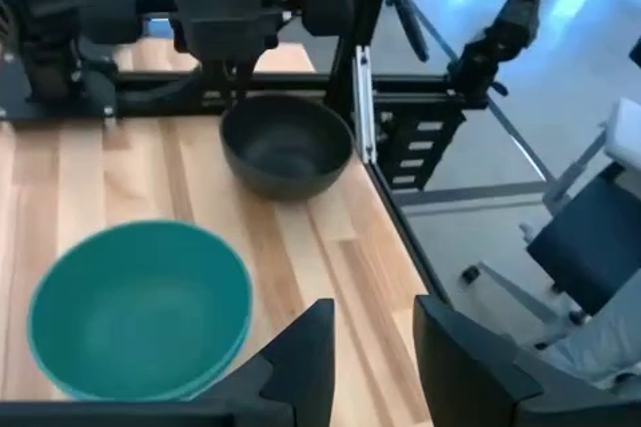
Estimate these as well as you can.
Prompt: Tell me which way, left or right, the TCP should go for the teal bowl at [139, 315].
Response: left

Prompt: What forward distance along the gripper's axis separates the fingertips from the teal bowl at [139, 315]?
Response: roughly 23.0 cm

